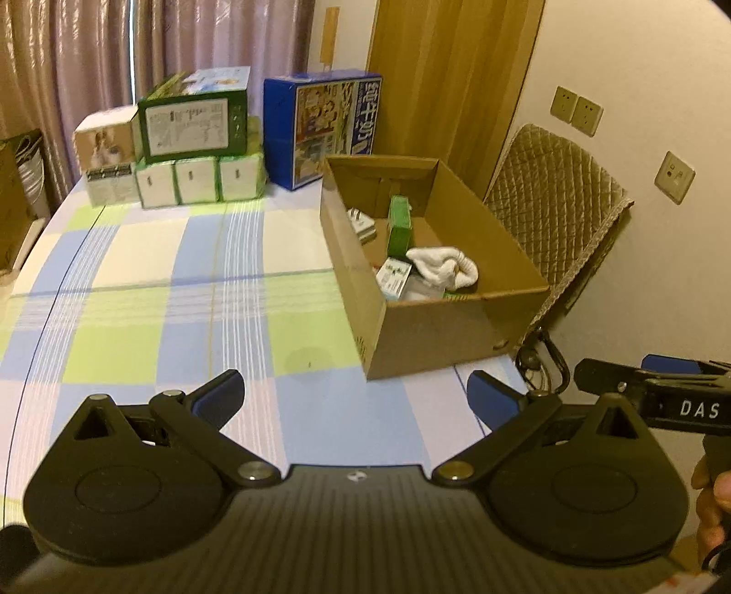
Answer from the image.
The surface at (486, 35) and the surface at (260, 280) sit about 85.9 centimeters from each other.
The distance from the camera to the surface at (495, 269) is 45.9 centimeters.
Along the camera's viewing axis, the surface at (260, 280) is 48.8 centimeters out.
From the lens, the surface at (166, 89) is about 47.8 centimeters away.
From the viewpoint of this photo, the surface at (486, 35) is 68.6 centimeters away.
From the look of it, the surface at (261, 357) is 39.5 centimeters from the camera.
Out of the surface at (616, 349) and the surface at (190, 353), closest to the camera is the surface at (190, 353).
Going straight from the surface at (261, 357) to the surface at (495, 269) covers 33.8 centimeters.
